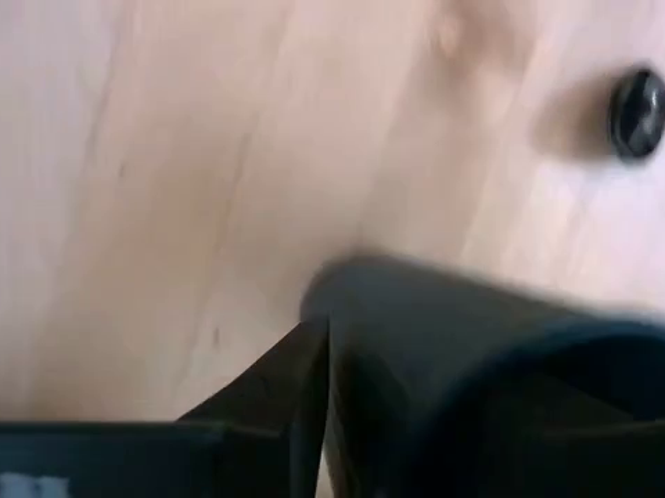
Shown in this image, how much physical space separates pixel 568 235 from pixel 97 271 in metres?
0.20

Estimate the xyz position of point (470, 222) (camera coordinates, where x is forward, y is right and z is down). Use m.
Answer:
(0.188, 0.057, -0.011)

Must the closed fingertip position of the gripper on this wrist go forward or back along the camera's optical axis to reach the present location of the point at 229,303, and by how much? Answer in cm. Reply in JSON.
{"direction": "forward", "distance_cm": 5.2}

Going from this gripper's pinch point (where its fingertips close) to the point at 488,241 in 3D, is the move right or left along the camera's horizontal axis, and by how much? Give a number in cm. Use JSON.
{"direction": "right", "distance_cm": 5.8}

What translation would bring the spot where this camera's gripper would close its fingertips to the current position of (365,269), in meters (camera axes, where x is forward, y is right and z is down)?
(0.054, 0.003, -0.013)

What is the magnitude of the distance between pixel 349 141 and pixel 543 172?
90mm

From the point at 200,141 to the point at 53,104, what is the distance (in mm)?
44

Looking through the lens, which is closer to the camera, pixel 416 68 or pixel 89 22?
pixel 89 22

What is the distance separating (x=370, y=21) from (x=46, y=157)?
0.380ft

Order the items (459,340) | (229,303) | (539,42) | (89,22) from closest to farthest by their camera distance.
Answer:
1. (459,340)
2. (89,22)
3. (229,303)
4. (539,42)

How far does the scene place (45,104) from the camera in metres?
0.13

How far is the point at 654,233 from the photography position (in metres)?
0.22

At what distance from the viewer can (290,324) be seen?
0.17 metres

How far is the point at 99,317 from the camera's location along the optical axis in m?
0.15

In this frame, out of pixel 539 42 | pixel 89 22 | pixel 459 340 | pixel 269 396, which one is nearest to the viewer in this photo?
pixel 269 396

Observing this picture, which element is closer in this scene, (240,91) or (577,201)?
(240,91)

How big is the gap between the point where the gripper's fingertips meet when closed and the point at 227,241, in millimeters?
70

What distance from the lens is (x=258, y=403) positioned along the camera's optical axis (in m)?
0.06

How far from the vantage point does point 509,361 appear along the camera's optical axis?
0.247ft

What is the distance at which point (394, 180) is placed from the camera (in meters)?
0.17

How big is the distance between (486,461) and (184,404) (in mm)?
128

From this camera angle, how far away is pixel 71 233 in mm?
141

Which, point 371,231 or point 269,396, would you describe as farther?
point 371,231

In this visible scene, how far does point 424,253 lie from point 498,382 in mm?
116

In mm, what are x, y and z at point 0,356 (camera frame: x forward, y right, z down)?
(141, -107, 34)

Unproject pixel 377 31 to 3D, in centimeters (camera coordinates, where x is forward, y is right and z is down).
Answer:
(16.0, 1.6, -7.8)

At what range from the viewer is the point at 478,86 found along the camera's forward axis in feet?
0.58
